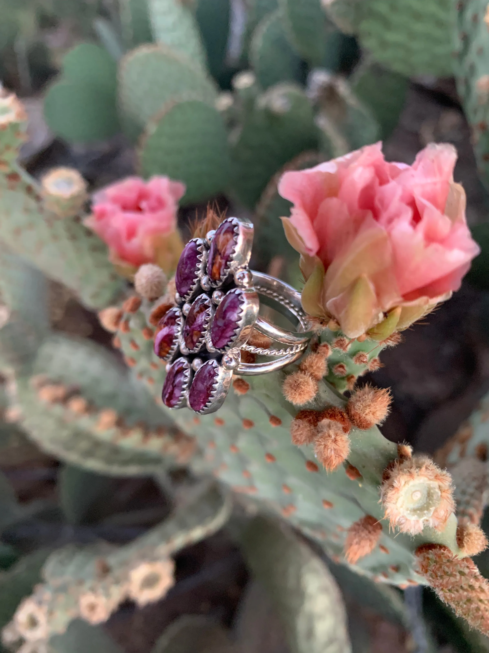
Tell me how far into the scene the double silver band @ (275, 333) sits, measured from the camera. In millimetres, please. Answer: 114mm.
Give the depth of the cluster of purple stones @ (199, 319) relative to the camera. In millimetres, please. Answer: 112mm.
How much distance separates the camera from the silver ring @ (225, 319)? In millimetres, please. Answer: 104mm.
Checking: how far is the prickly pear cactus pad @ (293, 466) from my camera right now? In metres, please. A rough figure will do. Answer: 0.13m.
